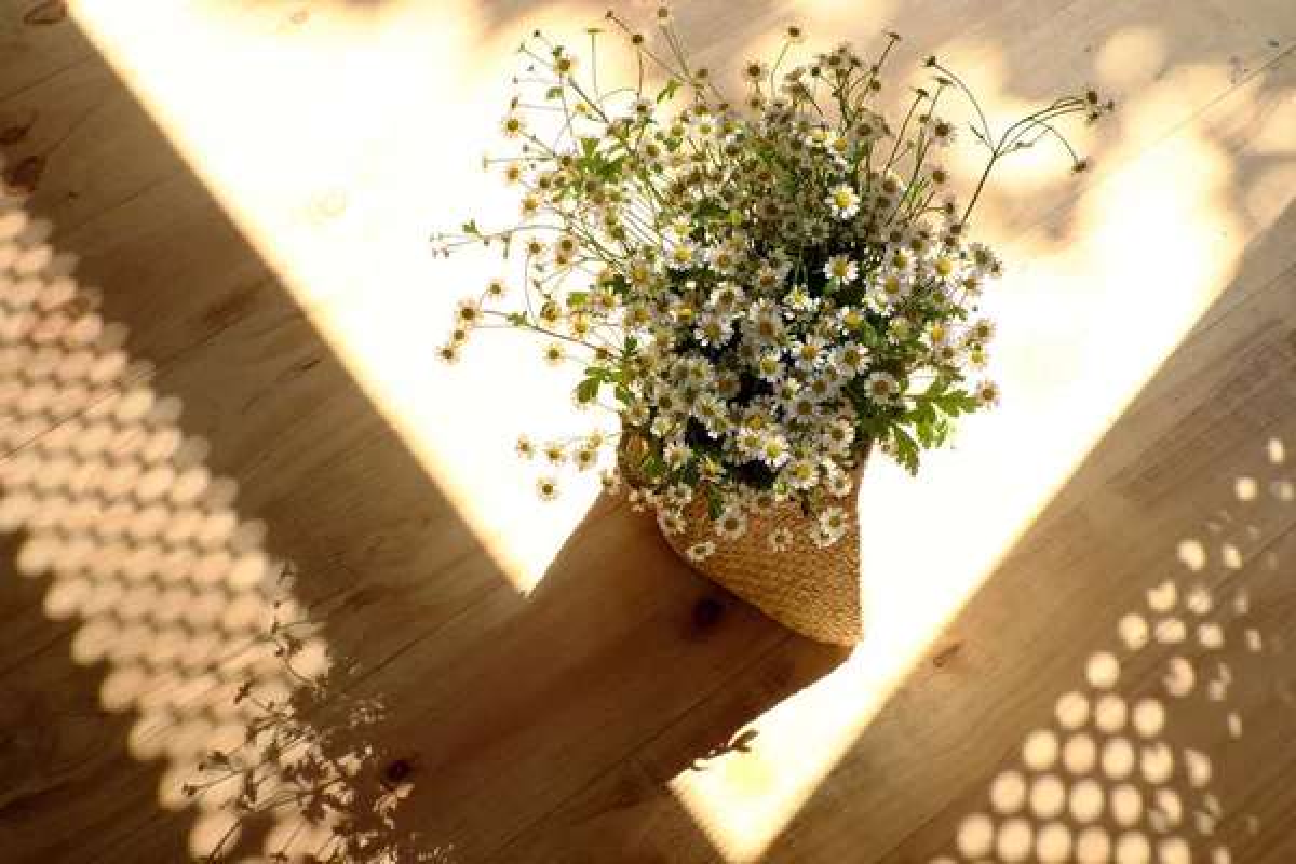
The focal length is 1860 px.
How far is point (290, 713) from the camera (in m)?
1.192
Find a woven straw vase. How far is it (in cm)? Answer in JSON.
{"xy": [791, 571], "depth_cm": 113.1}
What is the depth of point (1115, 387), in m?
1.304
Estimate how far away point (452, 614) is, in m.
1.226
